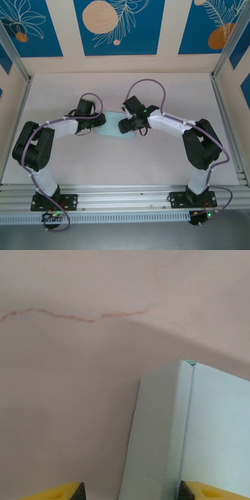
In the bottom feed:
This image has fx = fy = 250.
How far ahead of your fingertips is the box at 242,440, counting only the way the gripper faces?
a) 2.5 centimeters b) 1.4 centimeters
a)
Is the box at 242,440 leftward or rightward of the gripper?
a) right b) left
a)
